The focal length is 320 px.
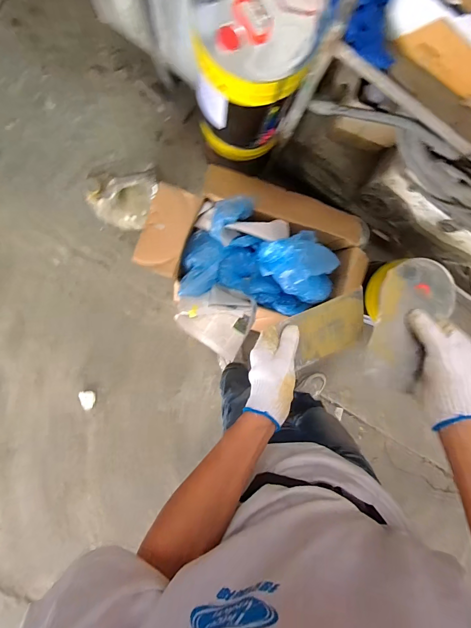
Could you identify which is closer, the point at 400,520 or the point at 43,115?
the point at 400,520

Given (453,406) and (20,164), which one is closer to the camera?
(453,406)

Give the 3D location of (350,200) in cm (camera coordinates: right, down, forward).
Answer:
(43.2, -42.8, 119.2)

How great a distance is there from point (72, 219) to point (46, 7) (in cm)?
86.4

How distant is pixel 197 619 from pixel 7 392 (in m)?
1.378

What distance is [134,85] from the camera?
1217 mm

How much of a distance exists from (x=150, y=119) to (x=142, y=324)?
0.840 m

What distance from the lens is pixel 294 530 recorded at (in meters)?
0.347

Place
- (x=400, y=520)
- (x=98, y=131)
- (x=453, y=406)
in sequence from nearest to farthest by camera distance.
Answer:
1. (x=453, y=406)
2. (x=400, y=520)
3. (x=98, y=131)

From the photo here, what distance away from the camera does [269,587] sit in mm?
267

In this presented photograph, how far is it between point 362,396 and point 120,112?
1.594 meters

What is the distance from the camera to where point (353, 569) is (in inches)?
11.67

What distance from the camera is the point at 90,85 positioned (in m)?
1.162

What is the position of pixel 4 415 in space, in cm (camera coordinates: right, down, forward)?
(-93.8, 41.1, 128.8)

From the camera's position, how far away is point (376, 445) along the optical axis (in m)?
1.486

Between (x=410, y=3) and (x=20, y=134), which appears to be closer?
(x=410, y=3)

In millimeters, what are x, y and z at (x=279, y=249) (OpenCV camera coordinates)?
(126, -184, 903)

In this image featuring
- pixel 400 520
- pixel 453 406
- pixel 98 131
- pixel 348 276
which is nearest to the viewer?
pixel 453 406

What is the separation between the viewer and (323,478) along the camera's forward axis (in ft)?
1.609

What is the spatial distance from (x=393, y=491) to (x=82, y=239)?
5.885 ft

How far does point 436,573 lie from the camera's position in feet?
0.949

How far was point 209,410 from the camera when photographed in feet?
4.551

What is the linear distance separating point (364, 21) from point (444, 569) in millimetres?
786
